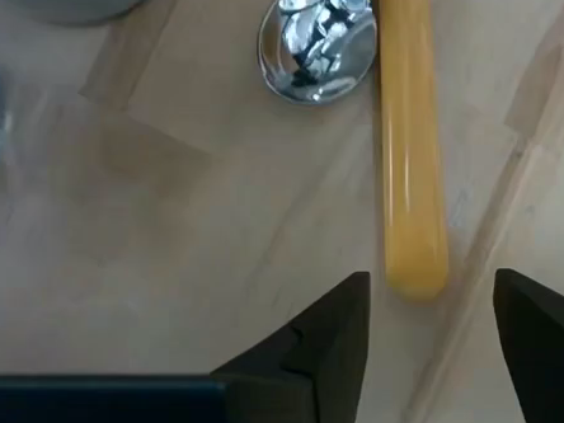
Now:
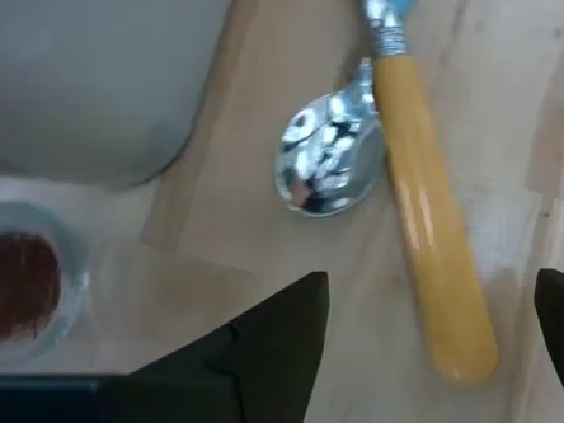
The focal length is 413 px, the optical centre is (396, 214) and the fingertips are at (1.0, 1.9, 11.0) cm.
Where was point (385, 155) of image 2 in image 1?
[376, 57]
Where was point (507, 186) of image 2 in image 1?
[489, 117]
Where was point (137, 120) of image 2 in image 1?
out of view
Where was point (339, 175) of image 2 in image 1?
[330, 60]
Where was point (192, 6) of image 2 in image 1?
out of view
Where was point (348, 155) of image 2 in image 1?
[341, 42]
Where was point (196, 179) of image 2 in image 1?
[159, 35]
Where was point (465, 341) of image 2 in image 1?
[420, 263]
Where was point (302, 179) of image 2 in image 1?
[292, 53]
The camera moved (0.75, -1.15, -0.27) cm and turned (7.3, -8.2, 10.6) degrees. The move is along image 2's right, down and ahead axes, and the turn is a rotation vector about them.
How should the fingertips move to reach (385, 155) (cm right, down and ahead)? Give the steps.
Same point in image 1: (376, 57)
Lens distortion: small
With the camera's turn undone = (376, 57) rotated by (-7.3, 8.2, -10.6) degrees = (412, 115)
Disparity in y = 115 - 155 = -40 px
Pixels from centre = 115 - 214 = -99 px
Depth = (focal length × move down - pixels from centre × move ahead) / disparity = (413 × (-1.15) - (-99) × (-0.27)) / (-40) = (-474.95 - 26.73) / (-40) = -501.68 / (-40) = 12.5 cm
Right of the camera = (x - centre x) × depth / focal length = (385 - 396) × 12.5 / 413 = -0.3 cm
Down from the camera = (y - centre y) × depth / focal length = (155 - 214) × 12.5 / 413 = -1.8 cm
From the fingertips = (right, down, depth) - fingertips = (-0.3, -1.8, 12.5) - (1.0, 1.9, 11.0) = (-1.3, -3.7, 1.5) cm
Between the fingers? no
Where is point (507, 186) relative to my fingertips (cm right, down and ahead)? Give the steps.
Same point in image 1: (489, 117)
Lens distortion: small
With the camera's turn undone = (489, 117) rotated by (-7.3, 8.2, -10.6) degrees = (535, 147)
Disparity in y = 147 - 186 = -39 px
Pixels from centre = 147 - 214 = -67 px
Depth = (focal length × move down - pixels from centre × move ahead) / disparity = (413 × (-1.15) - (-67) × (-0.27)) / (-39) = (-474.95 - 18.09) / (-39) = -493.04 / (-39) = 12.6 cm
Right of the camera = (x - centre x) × depth / focal length = (507 - 396) × 12.6 / 413 = 3.4 cm
Down from the camera = (y - centre y) × depth / focal length = (186 - 214) × 12.6 / 413 = -0.9 cm
From the fingertips = (right, down, depth) - fingertips = (3.4, -0.9, 12.6) - (1.0, 1.9, 11.0) = (2.4, -2.8, 1.6) cm
Between the fingers? no
